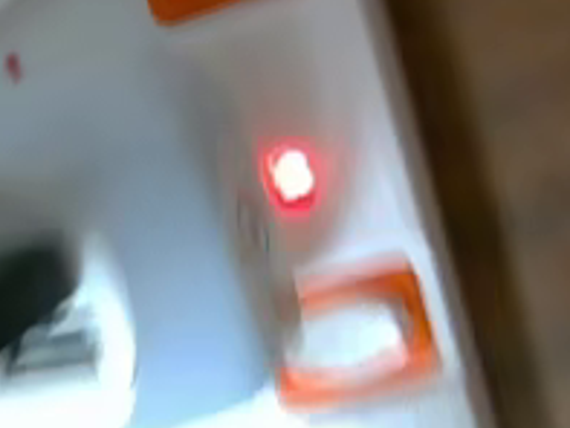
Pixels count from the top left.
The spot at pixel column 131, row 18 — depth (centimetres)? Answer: roughly 12.0 centimetres
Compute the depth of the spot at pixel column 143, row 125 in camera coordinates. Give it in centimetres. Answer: roughly 10.0 centimetres
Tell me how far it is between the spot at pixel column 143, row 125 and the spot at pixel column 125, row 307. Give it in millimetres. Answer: roughly 19 millimetres
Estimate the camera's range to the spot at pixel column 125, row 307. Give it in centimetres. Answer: roughly 9.6 centimetres
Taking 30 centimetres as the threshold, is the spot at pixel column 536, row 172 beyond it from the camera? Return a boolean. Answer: false
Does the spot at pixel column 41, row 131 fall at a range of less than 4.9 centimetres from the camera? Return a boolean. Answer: false
